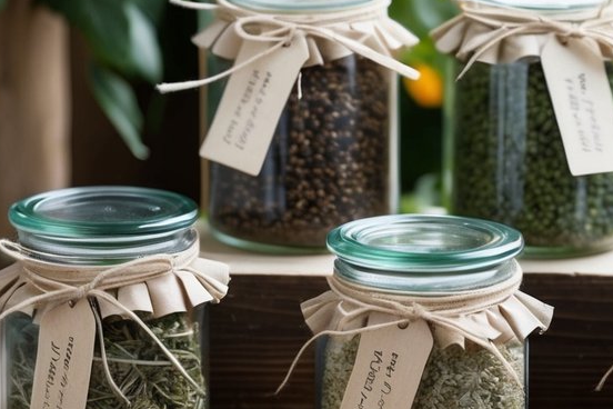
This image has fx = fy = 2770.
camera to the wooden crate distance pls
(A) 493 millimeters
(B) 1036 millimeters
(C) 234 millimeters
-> (B) 1036 millimeters
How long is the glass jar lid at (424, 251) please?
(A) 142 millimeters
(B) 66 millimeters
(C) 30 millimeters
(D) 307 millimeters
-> (B) 66 millimeters
